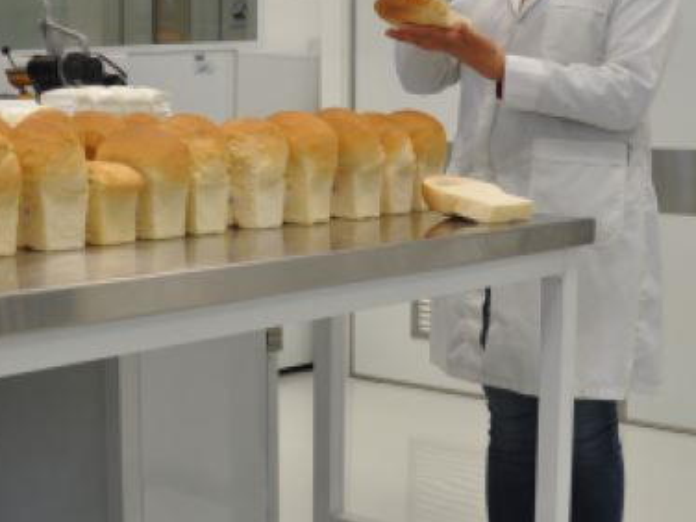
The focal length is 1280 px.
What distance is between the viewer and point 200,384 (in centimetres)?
218

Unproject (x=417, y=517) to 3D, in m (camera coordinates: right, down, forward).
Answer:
(0.17, 0.64, 3.25)

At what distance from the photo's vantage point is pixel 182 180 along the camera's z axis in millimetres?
1551

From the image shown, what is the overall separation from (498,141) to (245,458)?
28.3 inches

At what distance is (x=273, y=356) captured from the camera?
2.32 metres

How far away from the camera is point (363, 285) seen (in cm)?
155

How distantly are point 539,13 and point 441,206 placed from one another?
0.56 m

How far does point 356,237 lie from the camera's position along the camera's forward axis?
5.30ft

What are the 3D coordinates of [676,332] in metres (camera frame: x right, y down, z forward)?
(1.03, 0.22, 4.07)

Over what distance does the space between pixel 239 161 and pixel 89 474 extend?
75cm

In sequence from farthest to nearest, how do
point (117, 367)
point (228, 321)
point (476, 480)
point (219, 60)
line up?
point (219, 60) → point (476, 480) → point (117, 367) → point (228, 321)

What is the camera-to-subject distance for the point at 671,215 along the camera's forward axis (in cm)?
407

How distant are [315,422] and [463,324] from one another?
32 cm

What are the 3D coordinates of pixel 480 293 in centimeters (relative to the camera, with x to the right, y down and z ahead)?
(23, 6, 226)

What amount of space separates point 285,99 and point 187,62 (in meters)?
0.43

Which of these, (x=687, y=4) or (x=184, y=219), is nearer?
(x=184, y=219)

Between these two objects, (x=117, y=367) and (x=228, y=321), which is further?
(x=117, y=367)

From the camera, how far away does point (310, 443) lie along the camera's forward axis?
12.6 feet

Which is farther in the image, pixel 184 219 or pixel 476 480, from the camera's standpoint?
pixel 476 480

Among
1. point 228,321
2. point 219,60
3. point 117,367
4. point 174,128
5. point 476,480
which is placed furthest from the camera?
point 219,60

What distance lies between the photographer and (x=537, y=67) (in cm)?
202

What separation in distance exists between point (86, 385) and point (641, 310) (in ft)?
3.16

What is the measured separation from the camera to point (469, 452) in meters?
3.88
